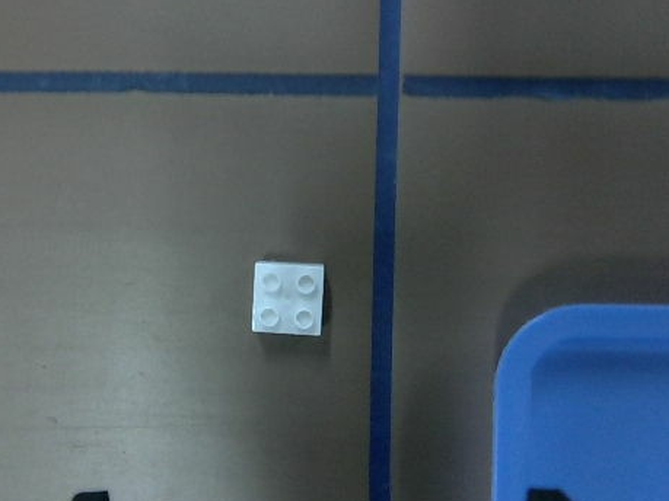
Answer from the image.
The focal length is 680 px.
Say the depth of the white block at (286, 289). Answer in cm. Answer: 31.9 cm
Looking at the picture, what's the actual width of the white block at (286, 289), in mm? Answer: 32 mm
